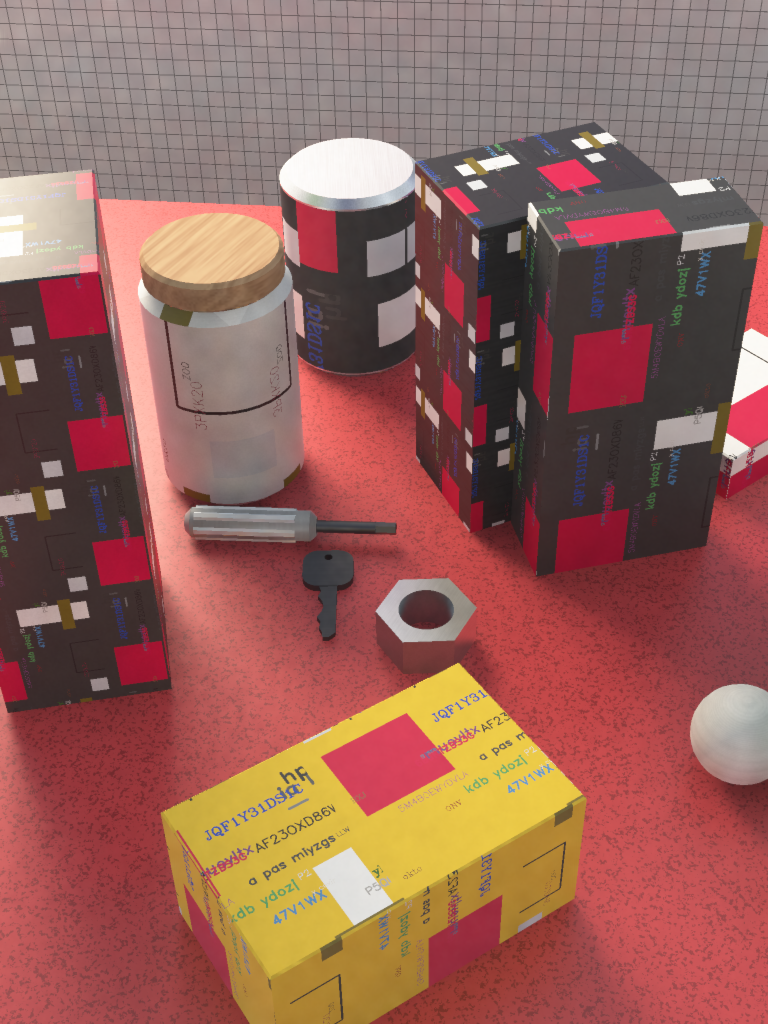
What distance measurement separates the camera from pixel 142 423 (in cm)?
76.3

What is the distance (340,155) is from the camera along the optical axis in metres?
0.754

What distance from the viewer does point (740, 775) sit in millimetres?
557

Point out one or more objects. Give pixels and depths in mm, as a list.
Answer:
- jar (222, 356): 646 mm
- box (628, 369): 600 mm

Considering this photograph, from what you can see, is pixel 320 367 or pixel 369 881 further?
pixel 320 367

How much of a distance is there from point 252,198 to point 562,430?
0.623m

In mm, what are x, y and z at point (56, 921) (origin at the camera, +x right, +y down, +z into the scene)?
(-123, 153, 534)

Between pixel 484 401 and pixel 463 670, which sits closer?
pixel 463 670

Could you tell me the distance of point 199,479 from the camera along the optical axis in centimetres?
69.6

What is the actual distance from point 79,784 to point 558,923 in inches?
7.89

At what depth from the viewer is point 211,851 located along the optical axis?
0.482 metres

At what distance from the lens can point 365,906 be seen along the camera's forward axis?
46.5cm

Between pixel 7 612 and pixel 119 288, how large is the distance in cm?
34.0

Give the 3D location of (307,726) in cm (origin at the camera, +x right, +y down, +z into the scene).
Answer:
(-3.2, 9.1, 60.3)

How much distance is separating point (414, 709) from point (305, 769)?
0.048 meters

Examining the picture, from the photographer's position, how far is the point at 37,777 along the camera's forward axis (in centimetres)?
58.6

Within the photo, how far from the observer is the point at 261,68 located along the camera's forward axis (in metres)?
1.091

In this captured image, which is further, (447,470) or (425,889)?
(447,470)
